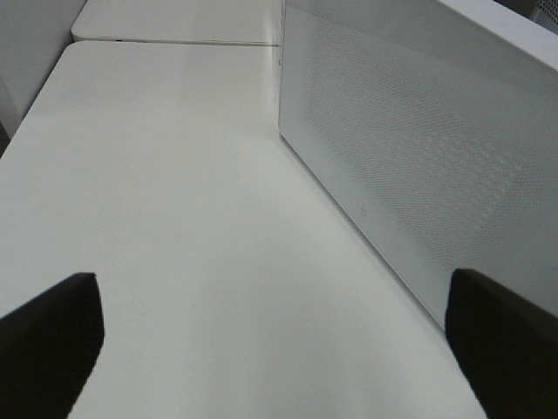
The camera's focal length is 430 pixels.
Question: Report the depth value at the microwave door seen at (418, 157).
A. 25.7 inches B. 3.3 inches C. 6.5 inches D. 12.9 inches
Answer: D

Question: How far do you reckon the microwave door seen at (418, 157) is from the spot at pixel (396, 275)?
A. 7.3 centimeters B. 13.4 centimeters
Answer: B

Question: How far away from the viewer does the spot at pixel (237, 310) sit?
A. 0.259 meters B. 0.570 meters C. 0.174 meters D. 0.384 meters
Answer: D

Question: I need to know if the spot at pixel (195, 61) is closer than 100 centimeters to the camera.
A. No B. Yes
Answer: B

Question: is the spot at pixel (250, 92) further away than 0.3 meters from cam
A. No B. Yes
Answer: B

